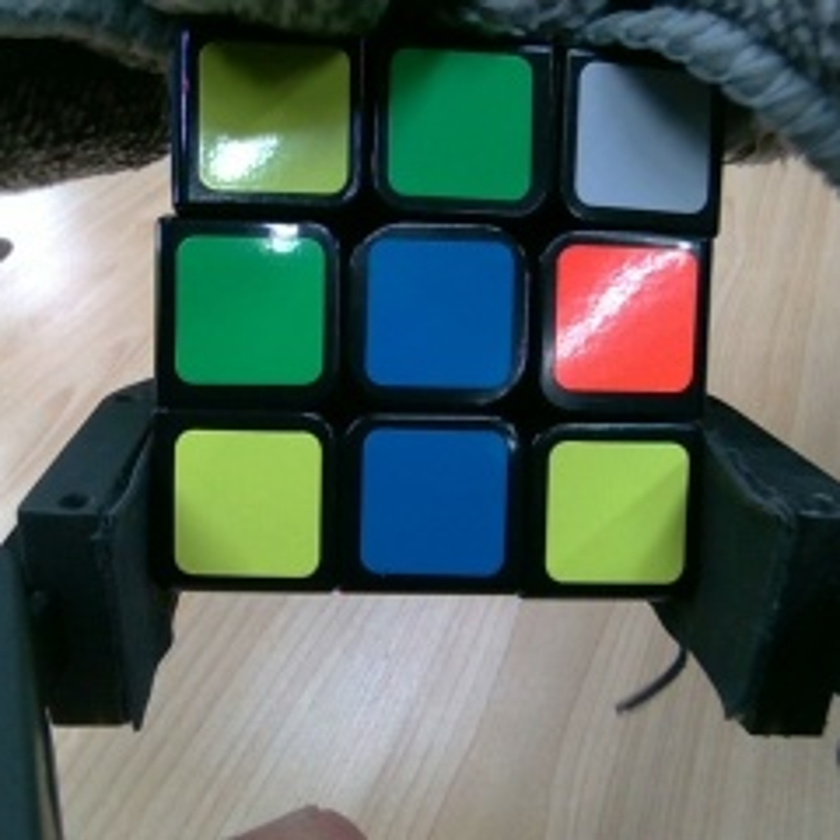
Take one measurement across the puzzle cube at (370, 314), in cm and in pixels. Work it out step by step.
Actual size ≈ 6.0 cm
Edges: (159, 306), (705, 329)
Size in the image = √((705 − 159)² + (329 − 306)²) = 546 px
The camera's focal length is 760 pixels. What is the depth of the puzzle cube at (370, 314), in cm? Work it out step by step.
Distance = focal length × actual size ÷ size in the image = 760 × 6.0 ÷ 546 = 8.4 cm
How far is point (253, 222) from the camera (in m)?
0.082
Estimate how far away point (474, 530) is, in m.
0.085
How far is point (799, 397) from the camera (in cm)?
26.0
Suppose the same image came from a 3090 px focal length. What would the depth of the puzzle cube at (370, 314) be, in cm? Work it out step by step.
Distance = focal length × actual size ÷ size in the image = 3090 × 6.0 ÷ 546 = 34.0 cm
